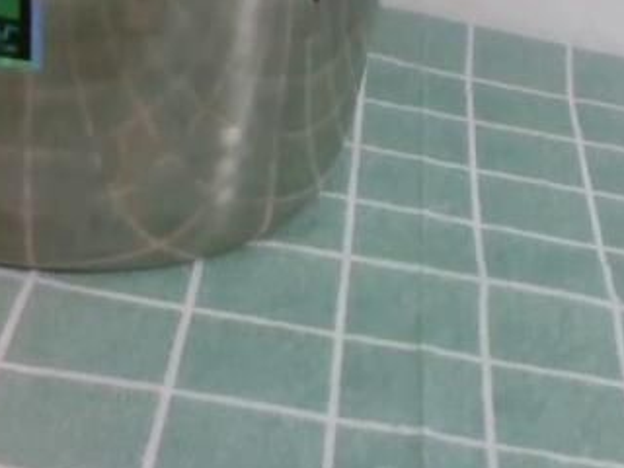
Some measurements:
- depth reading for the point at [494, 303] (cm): 39.9
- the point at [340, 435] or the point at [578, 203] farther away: point at [578, 203]
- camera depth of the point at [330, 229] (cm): 41.6
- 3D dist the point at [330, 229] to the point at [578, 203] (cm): 10.8
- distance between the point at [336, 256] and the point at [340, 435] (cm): 8.6
